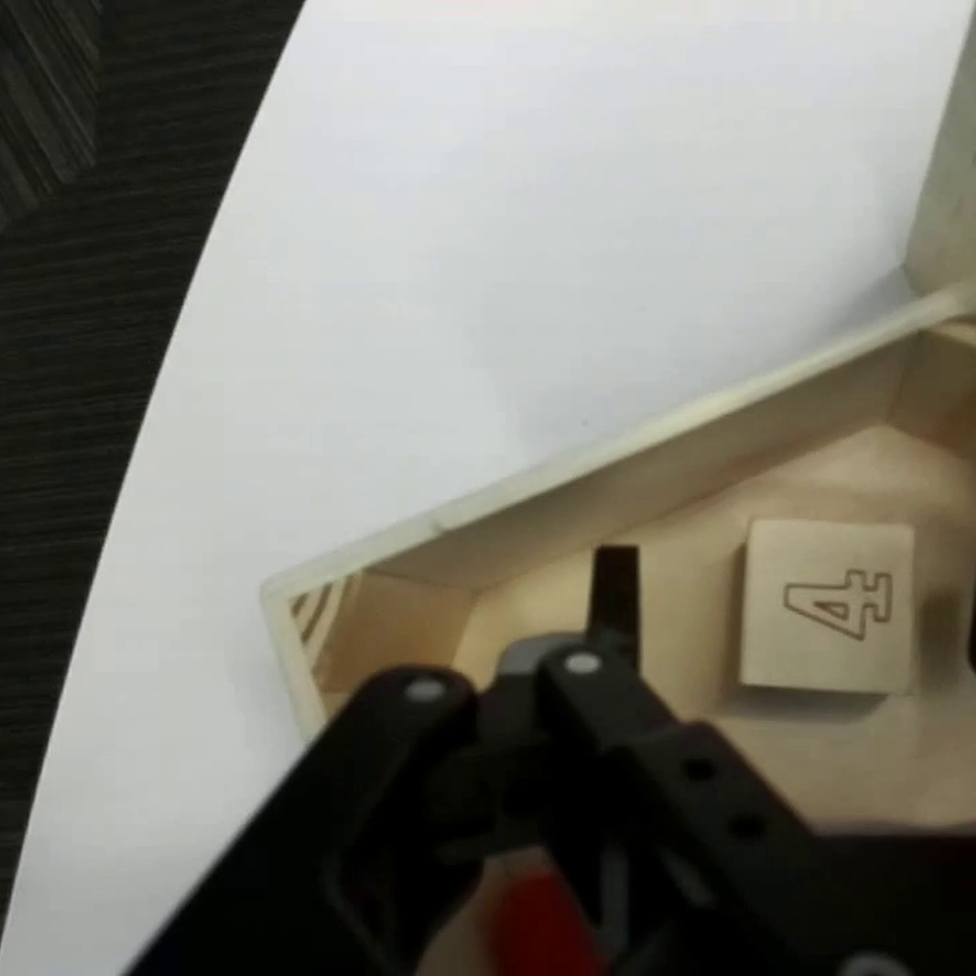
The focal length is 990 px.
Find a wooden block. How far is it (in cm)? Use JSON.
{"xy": [827, 605], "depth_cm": 18.9}
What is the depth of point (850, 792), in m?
0.201
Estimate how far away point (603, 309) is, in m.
0.233
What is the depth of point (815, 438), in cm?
20.1
